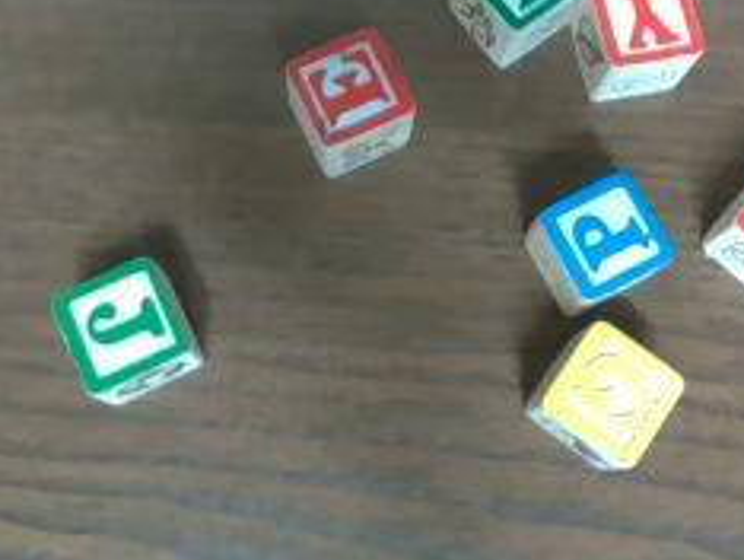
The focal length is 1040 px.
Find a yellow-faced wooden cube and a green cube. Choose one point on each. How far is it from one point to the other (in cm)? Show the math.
Yellow-faced wooden cube: at (602, 402), depth ~ 28.2 cm
Green cube: at (128, 335), depth ~ 28.2 cm
Difference in the image plane ~ 13.1 cm
Depth difference = 28.2 - 28.2 = 0.0 cm
Distance = sqrt(difference in the image plane**2 + depth difference**2) = sqrt(13.1**2 + 0.0**2) = 13.1 cm
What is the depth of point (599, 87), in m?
0.327
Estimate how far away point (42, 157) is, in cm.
32.7
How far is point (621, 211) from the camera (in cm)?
29.7
